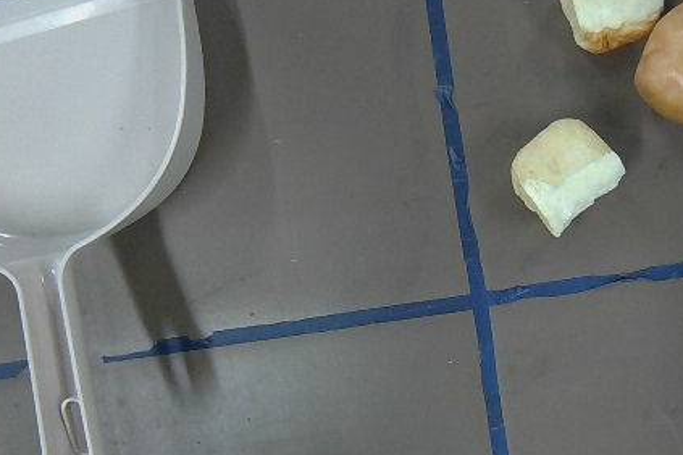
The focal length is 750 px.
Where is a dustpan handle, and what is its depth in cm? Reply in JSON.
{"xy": [49, 310], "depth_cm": 42.0}
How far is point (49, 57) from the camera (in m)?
0.469
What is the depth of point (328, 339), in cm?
48.7
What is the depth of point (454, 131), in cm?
46.8
